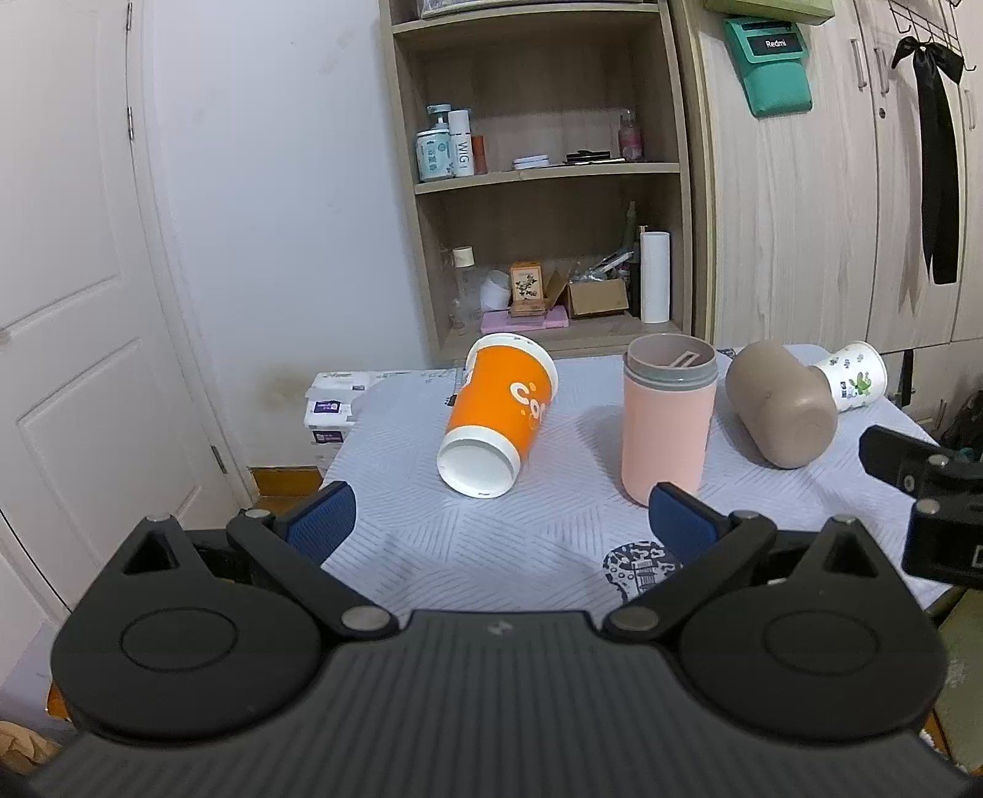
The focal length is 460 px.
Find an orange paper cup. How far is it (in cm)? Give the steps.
Location: (501, 415)
Opposite edges: (452, 403), (537, 429)
Apparent size = √((537 − 452)² + (429 − 403)²) = 89 px
True size ≈ 7.0 cm
Depth = focal length × true size ÷ apparent size = 460 × 7.0 ÷ 89 = 36.2 cm
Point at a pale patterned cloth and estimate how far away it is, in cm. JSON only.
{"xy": [492, 553], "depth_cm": 29.2}
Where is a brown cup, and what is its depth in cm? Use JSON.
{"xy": [781, 402], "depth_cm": 30.2}
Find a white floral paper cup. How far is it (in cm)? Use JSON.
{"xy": [854, 375], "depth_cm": 34.8}
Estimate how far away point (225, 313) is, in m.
1.214
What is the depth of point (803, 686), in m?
0.039
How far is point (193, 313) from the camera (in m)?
1.209
